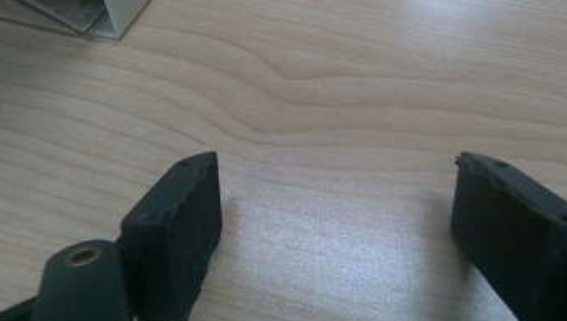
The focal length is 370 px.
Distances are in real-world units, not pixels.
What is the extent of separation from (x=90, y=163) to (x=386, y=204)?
0.097 meters

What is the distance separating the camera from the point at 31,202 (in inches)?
4.64

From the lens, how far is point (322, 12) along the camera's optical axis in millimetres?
153

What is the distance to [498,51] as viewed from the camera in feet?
0.455

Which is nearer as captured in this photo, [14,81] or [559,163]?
[559,163]

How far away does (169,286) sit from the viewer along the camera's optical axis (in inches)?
2.54

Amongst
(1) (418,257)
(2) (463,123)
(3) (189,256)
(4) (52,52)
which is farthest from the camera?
(4) (52,52)

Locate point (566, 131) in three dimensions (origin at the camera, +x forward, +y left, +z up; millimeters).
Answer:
(120, -98, 10)

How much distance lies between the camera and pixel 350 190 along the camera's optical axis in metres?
0.114

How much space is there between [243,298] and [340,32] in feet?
0.349

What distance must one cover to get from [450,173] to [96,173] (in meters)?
0.114

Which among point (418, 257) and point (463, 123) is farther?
point (463, 123)

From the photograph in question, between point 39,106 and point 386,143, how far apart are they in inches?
4.87

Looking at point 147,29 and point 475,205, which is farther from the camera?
point 147,29

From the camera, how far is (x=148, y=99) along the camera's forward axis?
135 mm

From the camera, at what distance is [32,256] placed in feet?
0.359

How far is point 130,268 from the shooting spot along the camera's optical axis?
0.063 metres

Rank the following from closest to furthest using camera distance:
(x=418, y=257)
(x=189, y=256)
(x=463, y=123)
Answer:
(x=189, y=256) → (x=418, y=257) → (x=463, y=123)

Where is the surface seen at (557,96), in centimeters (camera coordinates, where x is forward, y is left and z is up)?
(12.7, -10.1, 2.4)

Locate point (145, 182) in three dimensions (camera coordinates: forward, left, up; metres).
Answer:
(0.119, 0.044, -0.007)

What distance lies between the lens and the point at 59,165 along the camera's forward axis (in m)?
0.124

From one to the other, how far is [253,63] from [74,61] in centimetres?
6.9
